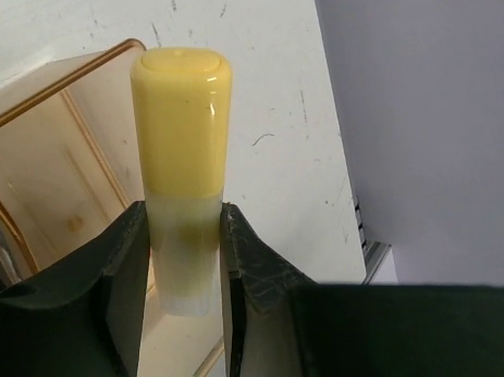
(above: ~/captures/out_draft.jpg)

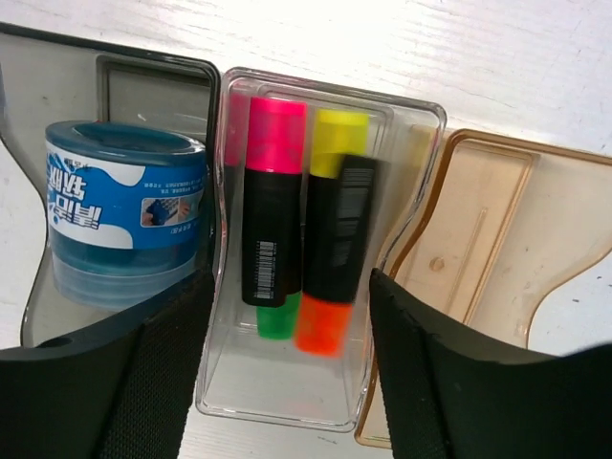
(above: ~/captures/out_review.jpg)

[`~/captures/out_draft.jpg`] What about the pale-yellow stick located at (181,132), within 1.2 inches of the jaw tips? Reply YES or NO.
NO

